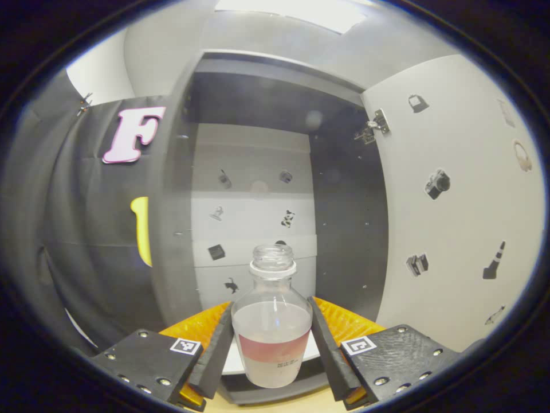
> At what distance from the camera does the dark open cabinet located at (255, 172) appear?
53.8 centimeters
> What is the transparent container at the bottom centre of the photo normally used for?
It is normally used for holding liquids.
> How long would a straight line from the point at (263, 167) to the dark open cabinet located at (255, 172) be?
3.4 centimeters
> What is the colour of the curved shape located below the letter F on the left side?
The curved shape below the letter F is yellow.
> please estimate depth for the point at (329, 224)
51.3 centimeters
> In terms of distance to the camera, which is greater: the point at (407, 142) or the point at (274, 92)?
the point at (274, 92)
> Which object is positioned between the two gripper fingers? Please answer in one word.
Bottle
